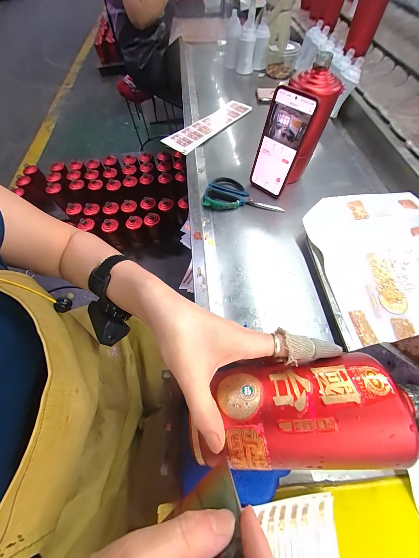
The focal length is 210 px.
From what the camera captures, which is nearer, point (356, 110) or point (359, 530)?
point (359, 530)

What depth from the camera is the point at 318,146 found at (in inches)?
23.58

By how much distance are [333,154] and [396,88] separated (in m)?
0.37

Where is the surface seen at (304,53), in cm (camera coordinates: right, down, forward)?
(33.5, -79.3, 75.6)

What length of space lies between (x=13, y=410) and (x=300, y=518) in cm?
27.6

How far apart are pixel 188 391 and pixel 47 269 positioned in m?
0.26

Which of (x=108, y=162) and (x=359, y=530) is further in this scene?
(x=108, y=162)

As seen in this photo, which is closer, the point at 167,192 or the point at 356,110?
the point at 356,110

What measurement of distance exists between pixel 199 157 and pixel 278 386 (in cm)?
53.6

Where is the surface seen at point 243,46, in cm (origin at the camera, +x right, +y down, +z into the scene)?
(12.2, -84.3, 77.8)

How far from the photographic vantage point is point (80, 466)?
0.26 m

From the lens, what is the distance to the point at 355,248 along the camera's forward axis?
0.38 metres

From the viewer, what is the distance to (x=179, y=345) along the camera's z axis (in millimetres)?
169

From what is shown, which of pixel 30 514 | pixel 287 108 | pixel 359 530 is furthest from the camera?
pixel 287 108

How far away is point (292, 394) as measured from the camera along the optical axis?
0.568ft

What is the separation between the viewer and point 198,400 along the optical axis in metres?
0.16

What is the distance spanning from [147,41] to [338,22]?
0.91m

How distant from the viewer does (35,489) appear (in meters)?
0.12

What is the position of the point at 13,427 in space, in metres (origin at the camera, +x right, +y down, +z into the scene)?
(-0.128, 0.097, 0.140)

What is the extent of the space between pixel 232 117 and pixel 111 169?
33.94 inches

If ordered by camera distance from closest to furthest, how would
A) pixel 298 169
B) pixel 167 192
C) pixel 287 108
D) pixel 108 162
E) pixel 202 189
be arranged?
pixel 287 108 < pixel 298 169 < pixel 202 189 < pixel 167 192 < pixel 108 162

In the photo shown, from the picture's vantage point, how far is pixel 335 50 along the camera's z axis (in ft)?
2.14

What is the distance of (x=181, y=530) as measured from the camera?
12.6cm
